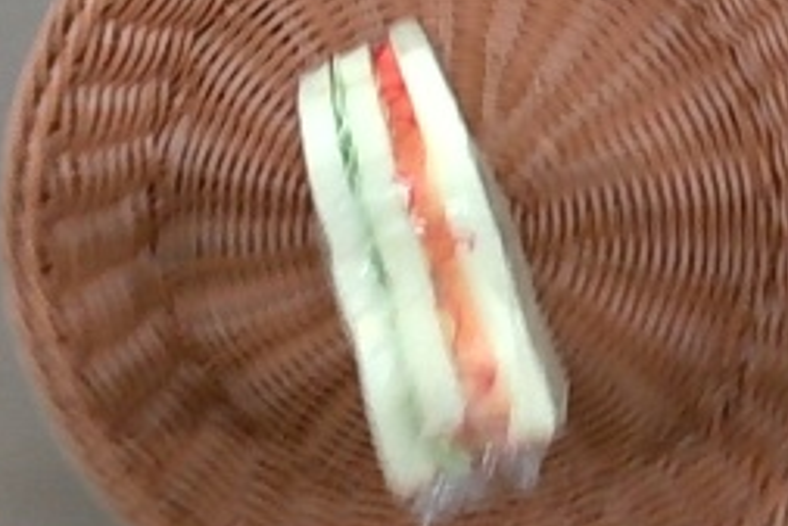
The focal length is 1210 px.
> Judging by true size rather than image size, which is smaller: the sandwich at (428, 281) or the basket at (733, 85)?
the sandwich
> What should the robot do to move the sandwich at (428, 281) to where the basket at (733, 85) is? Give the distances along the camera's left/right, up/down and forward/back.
4.0 inches right, 2.4 inches up and 3.0 inches forward
